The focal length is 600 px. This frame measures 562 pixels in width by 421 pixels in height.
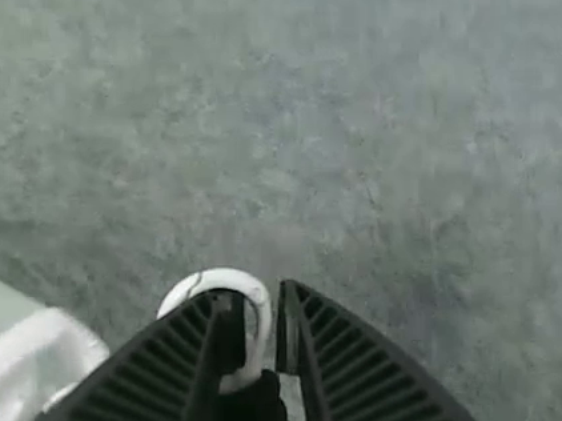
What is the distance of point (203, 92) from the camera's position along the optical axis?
343mm

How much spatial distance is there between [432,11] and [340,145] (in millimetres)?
139

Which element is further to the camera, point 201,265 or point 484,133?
point 484,133

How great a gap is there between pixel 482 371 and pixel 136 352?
20.5 cm

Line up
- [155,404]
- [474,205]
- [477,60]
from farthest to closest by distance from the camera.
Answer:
[477,60] > [474,205] > [155,404]

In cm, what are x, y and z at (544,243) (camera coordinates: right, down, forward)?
(13.5, 1.7, 30.3)

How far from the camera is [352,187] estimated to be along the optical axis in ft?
1.027

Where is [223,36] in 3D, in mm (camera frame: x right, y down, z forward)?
(-36, -108, 368)

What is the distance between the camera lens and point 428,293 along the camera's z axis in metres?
0.284

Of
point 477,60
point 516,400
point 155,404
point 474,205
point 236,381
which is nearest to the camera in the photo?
point 155,404

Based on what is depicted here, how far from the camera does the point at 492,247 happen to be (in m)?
0.300

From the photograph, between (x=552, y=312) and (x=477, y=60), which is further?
(x=477, y=60)

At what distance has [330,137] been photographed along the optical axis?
0.331m

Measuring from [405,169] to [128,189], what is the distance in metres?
0.145

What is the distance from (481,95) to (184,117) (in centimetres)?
17.8

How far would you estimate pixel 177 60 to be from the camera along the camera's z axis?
1.164 feet

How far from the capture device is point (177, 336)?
107mm

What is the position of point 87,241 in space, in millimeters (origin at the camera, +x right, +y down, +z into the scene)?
(-90, 14, 287)

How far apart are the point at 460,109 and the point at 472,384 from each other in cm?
16.2

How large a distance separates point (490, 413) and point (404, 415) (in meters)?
0.190

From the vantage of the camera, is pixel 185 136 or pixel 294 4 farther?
pixel 294 4

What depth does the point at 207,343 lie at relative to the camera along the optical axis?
10.8 centimetres

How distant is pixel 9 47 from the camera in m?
0.351
